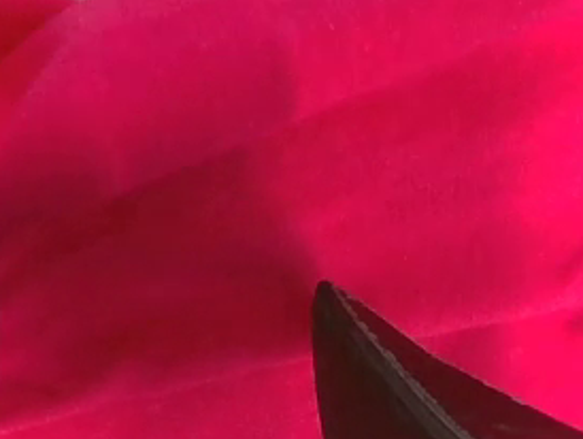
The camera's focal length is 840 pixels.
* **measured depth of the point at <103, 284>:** 15 centimeters
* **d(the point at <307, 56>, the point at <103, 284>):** 5 centimeters
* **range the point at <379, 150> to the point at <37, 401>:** 8 centimeters
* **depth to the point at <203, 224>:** 14 centimeters
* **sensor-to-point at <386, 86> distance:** 14 centimeters
